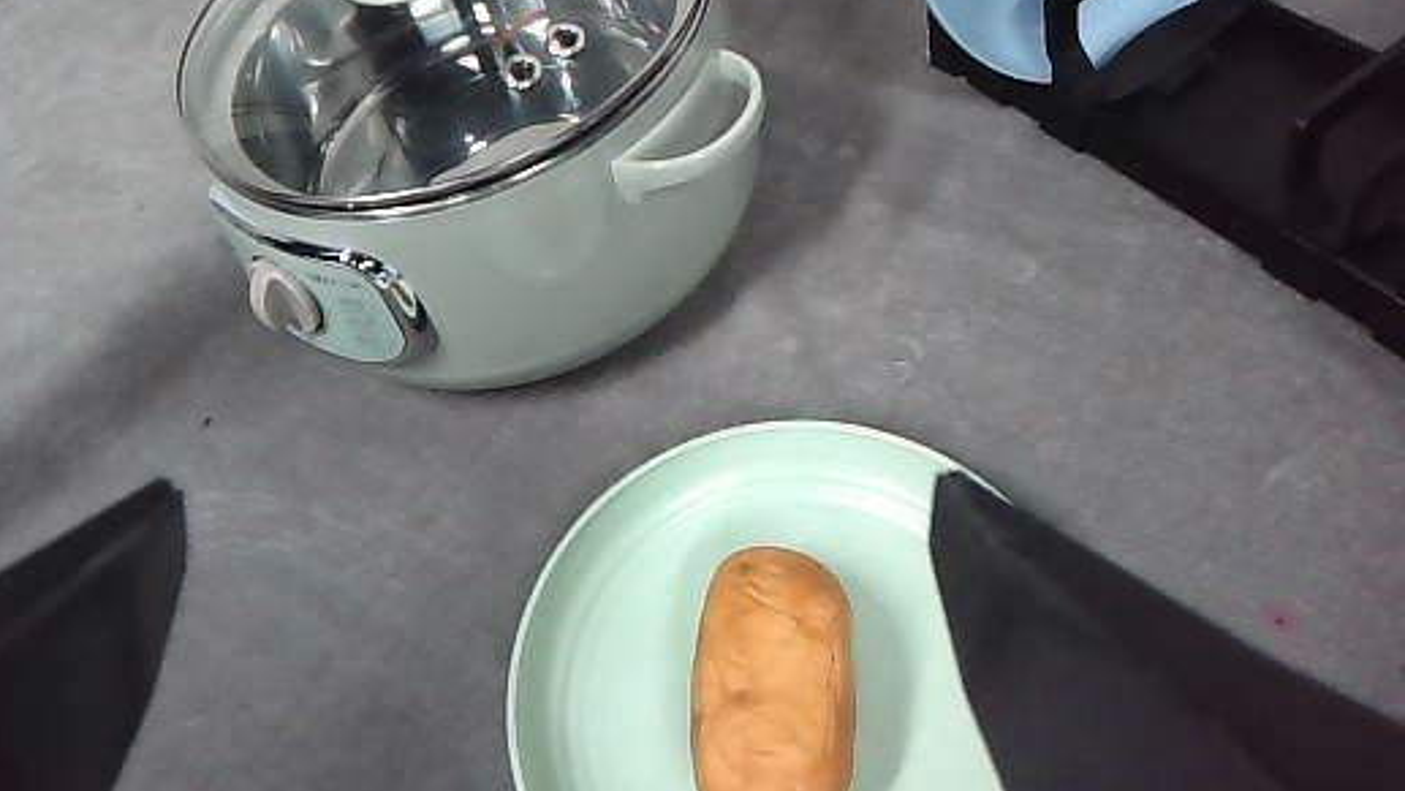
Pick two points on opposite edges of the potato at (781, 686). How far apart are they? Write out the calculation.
Physical size ≈ 5.1 cm
Endpoints: (691, 686), (854, 686)
Apparent size = 854 - 691 = 163 px
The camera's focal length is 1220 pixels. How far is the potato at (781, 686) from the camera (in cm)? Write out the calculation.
Depth = focal length * physical size / apparent size = 1220 * 5.1 / 163 = 38.2 cm
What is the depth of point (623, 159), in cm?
46.8
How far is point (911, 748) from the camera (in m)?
0.409
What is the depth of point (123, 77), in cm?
81.5
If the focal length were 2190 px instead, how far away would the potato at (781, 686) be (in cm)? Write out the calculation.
Depth = focal length * physical size / apparent size = 2190 * 5.1 / 163 = 68.5 cm
